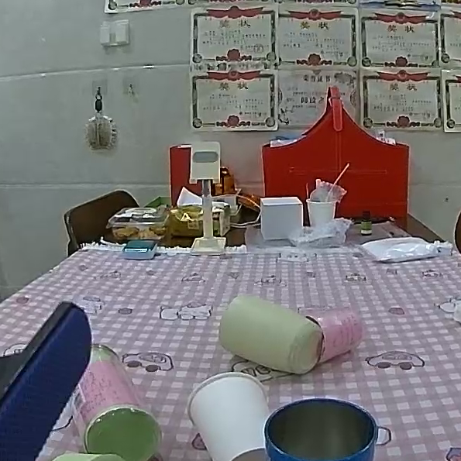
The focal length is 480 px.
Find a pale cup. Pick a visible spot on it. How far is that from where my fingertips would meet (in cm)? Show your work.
Where the fingertips would meet: at (283, 303), depth ≈ 12.9 cm
Pale cup: at (270, 344), depth ≈ 49.7 cm
Ahead = object depth - fingertip depth = 49.7 - 12.9 = 36.8 cm
Right of the fingertips ≈ -1.1 cm
Down from the fingertips ≈ 15.1 cm
Distance = √(ahead² + right² + down²) = √(36.8² + (-1.1)² + 15.1²) = 39.8 cm
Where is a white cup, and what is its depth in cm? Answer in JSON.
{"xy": [232, 428], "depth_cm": 33.0}
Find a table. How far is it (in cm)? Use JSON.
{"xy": [438, 346], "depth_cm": 55.9}
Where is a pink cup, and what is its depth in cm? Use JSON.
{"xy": [111, 406], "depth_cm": 33.0}
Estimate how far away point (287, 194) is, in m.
1.332
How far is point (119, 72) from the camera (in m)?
1.500
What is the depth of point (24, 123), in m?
1.525
